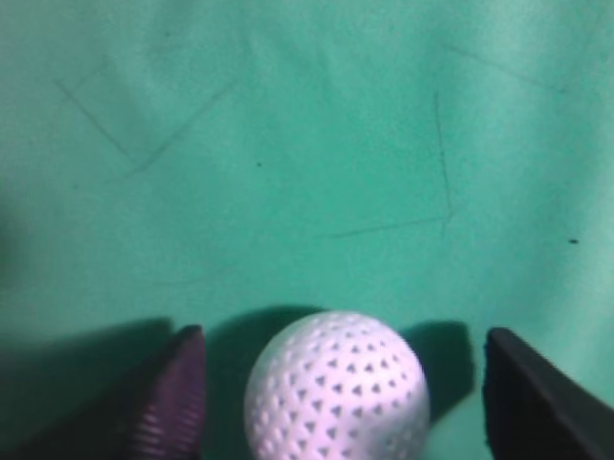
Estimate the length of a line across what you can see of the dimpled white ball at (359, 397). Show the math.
Physical size ≈ 3.8 cm
Edge pixels: (245, 397), (427, 397)
Size in pixels = 427 - 245 = 182 px
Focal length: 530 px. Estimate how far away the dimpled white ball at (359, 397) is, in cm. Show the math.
Depth = focal length · physical size / size in pixels = 530 · 3.8 / 182 = 11.1 cm
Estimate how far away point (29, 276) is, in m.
0.140
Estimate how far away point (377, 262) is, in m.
0.137
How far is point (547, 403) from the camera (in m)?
0.084
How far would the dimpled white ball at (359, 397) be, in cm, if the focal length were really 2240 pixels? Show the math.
Depth = focal length · physical size / size in pixels = 2240 · 3.8 / 182 = 46.8 cm
